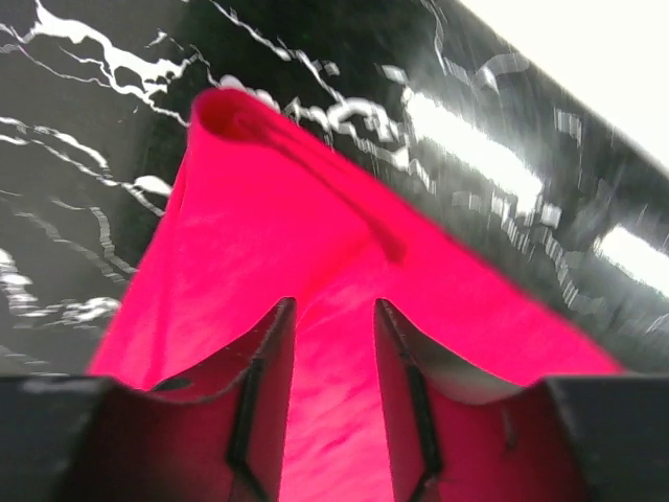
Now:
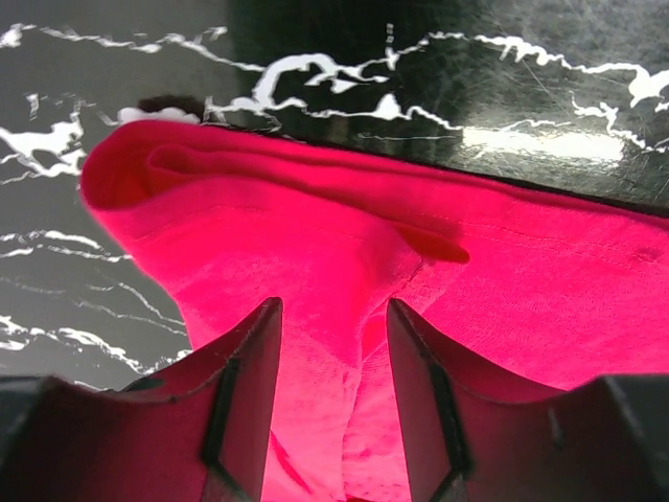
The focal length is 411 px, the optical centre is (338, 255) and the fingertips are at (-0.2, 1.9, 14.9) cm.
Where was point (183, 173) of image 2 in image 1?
[254, 137]
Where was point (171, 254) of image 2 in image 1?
[203, 192]
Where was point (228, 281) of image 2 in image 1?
[221, 235]
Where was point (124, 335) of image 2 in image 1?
[44, 262]
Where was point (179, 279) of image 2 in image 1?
[190, 215]
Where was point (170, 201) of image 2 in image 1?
[238, 153]
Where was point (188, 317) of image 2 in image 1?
[171, 253]
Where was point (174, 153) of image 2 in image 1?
[254, 121]
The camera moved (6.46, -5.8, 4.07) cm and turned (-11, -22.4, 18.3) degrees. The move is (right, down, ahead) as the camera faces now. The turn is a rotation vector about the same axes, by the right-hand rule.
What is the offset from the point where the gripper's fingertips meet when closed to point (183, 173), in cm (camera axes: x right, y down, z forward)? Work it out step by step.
Same point in image 1: (254, 137)
Lens distortion: small
Without the rotation = (254, 137) rotated by (11, 22.4, -18.3) degrees = (366, 58)
Parallax in x = 366 - 183 = 183 px
Pixels from centre = 366 - 338 = 28 px
Depth = (focal length * move right - pixels from centre * move ahead) / parallax = (411 * 6.46 - 28 * 4.07) / 183 = (2655.06 - 113.96) / 183 = 2541.1 / 183 = 13.9 cm
Right of the camera = (x - centre x) * depth / focal length = (183 - 338) * 13.9 / 411 = -5.2 cm
Down from the camera = (y - centre y) * depth / focal length = (173 - 255) * 13.9 / 411 = -2.8 cm
From the fingertips = (right, down, depth) - fingertips = (-5.2, -2.8, 13.9) - (-0.2, 1.9, 14.9) = (-5.0, -4.7, -1.0) cm
Would closing now pinch that exact spot? no
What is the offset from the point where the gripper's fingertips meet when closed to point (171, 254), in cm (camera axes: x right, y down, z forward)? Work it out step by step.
Same point in image 1: (203, 192)
Lens distortion: small
Without the rotation = (203, 192) rotated by (11, 22.4, -18.3) degrees = (339, 135)
Parallax in x = 339 - 171 = 168 px
Pixels from centre = 339 - 338 = 1 px
Depth = (focal length * move right - pixels from centre * move ahead) / parallax = (411 * 6.46 - 1 * 4.07) / 168 = (2655.06 - 4.07) / 168 = 2650.99 / 168 = 15.8 cm
Right of the camera = (x - centre x) * depth / focal length = (171 - 338) * 15.8 / 411 = -6.4 cm
Down from the camera = (y - centre y) * depth / focal length = (254 - 255) * 15.8 / 411 = 0.0 cm
From the fingertips = (right, down, depth) - fingertips = (-6.4, 0.0, 15.8) - (-0.2, 1.9, 14.9) = (-6.2, -1.9, 0.9) cm
Would closing now pinch that exact spot? no
